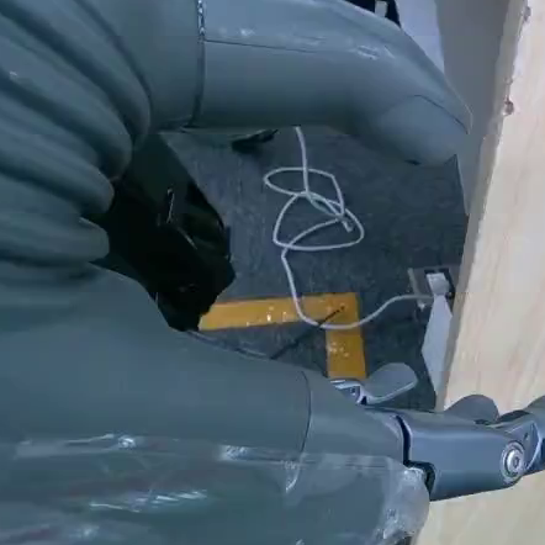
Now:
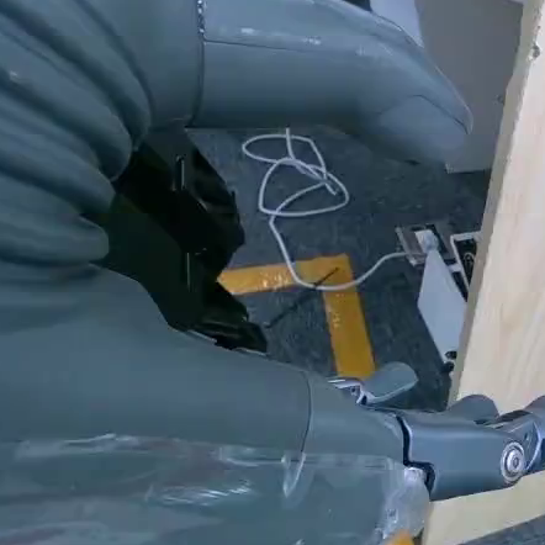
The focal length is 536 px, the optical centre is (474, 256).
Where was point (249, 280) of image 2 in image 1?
[253, 313]
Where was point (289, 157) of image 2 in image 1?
[309, 190]
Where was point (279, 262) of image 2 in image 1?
[286, 296]
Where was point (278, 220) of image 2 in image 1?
[290, 253]
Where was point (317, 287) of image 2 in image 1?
[321, 325]
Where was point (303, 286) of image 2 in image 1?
[307, 323]
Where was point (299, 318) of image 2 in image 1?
[298, 356]
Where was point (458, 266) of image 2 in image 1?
hidden
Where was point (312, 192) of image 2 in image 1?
[327, 228]
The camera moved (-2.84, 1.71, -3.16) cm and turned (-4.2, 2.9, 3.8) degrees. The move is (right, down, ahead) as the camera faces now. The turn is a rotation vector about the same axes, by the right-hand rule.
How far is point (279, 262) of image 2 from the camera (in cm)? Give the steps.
Match in image 1: (286, 296)
Lens distortion: small
Corrected for the turn = (286, 296) rotated by (4.2, -2.9, -3.8) degrees = (258, 271)
Disparity in x = 258 - 279 = -21 px
Pixels from centre = 258 - 474 = -216 px
Depth = (focal length · move right - pixels from centre · move ahead) / disparity = (536 · (-2.84) - (-216) · (-3.16)) / (-21) = (-1522.24 - 682.56) / (-21) = -2204.8 / (-21) = 105.0 cm
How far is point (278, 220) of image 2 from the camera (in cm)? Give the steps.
Match in image 1: (290, 253)
Lens distortion: small
Corrected for the turn = (290, 253) rotated by (4.2, -2.9, -3.8) degrees = (258, 227)
Disparity in x = 258 - 278 = -20 px
Pixels from centre = 258 - 474 = -216 px
Depth = (focal length · move right - pixels from centre · move ahead) / disparity = (536 · (-2.84) - (-216) · (-3.16)) / (-20) = (-1522.24 - 682.56) / (-20) = -2204.8 / (-20) = 110.2 cm
